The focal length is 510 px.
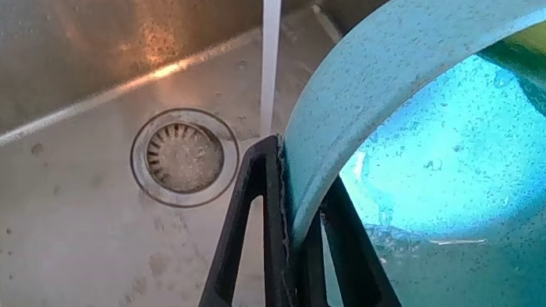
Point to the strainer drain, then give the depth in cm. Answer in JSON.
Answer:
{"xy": [184, 156], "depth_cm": 55.7}

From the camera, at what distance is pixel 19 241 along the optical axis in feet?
1.604

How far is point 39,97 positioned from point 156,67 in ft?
0.435

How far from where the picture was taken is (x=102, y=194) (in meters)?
0.524

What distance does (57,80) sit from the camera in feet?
1.647

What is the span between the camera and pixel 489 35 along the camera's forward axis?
83 millimetres

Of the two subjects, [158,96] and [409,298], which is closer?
[409,298]

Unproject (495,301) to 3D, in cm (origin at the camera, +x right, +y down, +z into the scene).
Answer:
(6.6, 4.4, 15.6)

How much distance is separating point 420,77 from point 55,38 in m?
0.444

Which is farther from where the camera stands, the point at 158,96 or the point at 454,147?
the point at 158,96

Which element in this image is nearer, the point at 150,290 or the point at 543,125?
the point at 543,125

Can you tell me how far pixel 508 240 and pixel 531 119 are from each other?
38mm

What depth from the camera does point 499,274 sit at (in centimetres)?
16.1

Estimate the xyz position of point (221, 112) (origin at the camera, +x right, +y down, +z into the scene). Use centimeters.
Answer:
(-6.1, -4.7, 58.5)

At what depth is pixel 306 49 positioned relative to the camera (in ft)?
2.086

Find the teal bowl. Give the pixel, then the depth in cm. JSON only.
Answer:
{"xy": [516, 267], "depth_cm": 16.1}

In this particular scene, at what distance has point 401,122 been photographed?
0.156 meters

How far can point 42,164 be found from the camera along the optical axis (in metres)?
0.525

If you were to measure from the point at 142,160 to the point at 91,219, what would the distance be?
8.2cm
